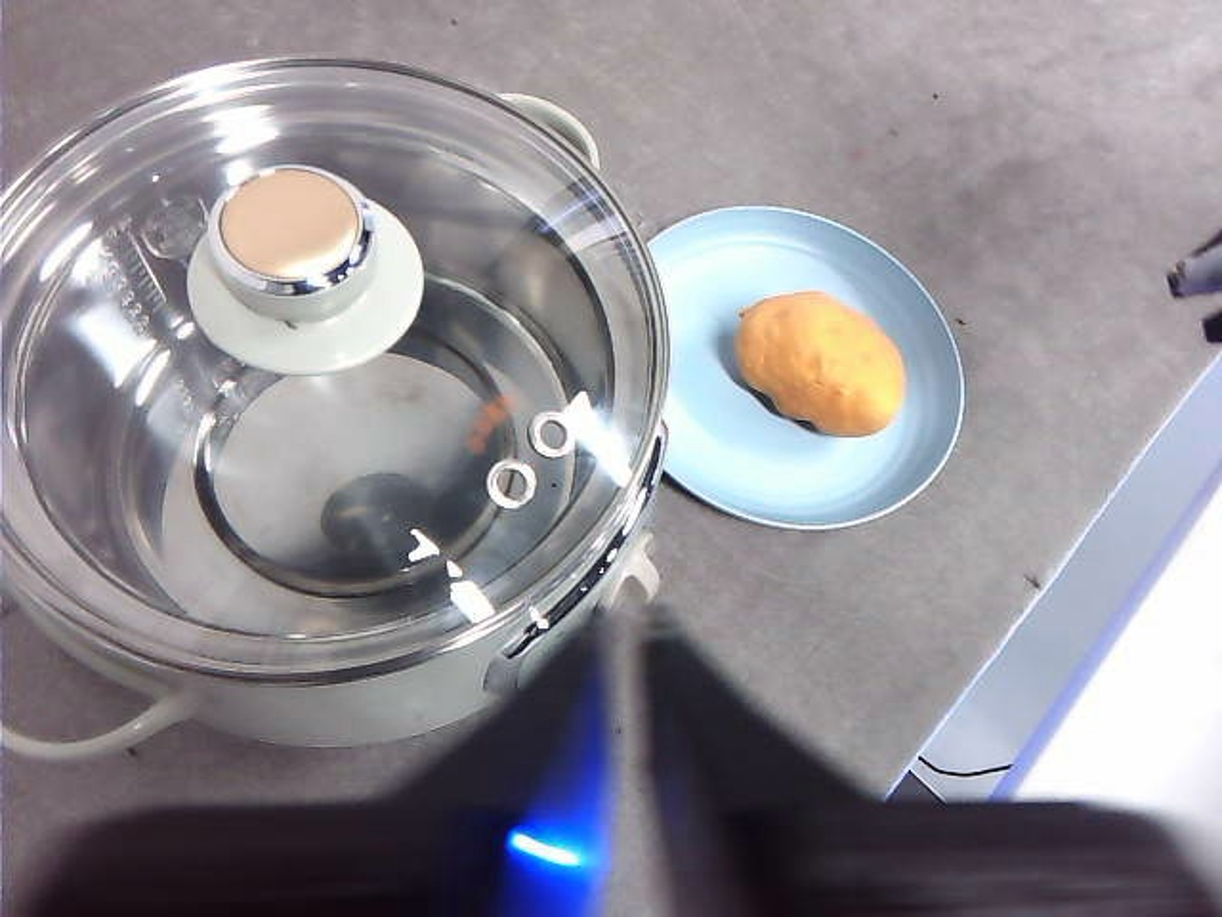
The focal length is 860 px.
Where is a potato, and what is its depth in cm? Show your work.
Location: (820, 362)
Endpoints: (737, 326), (904, 395)
Size in pixels = sqrt((904 - 737)**2 + (395 - 326)**2) = 181 px
Real size ~ 9.4 cm
Distance from the camera = focal length * real size / size in pixels = 860 * 9.4 / 181 = 44.7 cm
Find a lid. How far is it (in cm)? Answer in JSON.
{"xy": [325, 344], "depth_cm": 27.0}
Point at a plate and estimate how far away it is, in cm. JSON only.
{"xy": [896, 459], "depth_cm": 47.1}
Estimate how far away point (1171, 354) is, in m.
0.54
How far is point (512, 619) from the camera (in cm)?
28.3
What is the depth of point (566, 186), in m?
0.36
